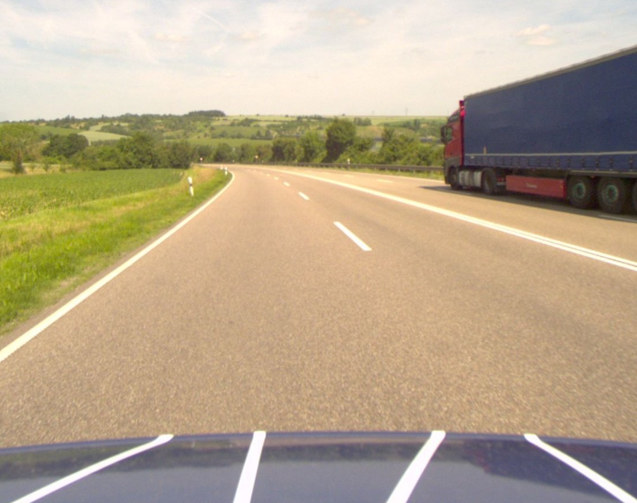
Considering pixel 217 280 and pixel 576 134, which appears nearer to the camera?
pixel 217 280

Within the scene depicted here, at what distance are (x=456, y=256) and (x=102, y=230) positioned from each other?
815 centimetres

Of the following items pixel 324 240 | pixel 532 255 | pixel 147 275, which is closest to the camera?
pixel 147 275

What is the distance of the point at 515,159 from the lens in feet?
60.5

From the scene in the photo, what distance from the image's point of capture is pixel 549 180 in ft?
55.2

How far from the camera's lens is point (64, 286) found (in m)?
7.11

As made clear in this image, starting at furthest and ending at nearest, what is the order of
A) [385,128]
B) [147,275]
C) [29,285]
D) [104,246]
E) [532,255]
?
1. [385,128]
2. [104,246]
3. [532,255]
4. [147,275]
5. [29,285]

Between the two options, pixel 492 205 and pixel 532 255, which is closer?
pixel 532 255

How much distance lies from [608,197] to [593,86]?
2907 millimetres

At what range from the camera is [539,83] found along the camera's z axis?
16.6 metres

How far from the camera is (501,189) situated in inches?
781

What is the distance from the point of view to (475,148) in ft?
71.5

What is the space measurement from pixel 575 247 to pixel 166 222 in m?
9.86

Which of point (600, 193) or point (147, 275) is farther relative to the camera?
point (600, 193)

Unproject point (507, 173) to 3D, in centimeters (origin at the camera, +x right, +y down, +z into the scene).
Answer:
(687, -299, 2040)

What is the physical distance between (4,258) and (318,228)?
679 centimetres

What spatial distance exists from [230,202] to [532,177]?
11047 mm

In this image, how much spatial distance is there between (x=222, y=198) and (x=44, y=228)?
1109 centimetres

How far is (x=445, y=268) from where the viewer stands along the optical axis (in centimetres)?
820

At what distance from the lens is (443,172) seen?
4066cm

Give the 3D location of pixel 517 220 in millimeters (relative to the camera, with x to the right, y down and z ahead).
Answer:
(4781, -838, 13709)

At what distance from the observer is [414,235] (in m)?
11.4

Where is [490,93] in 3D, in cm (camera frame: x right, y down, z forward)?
(629, -595, 1989)
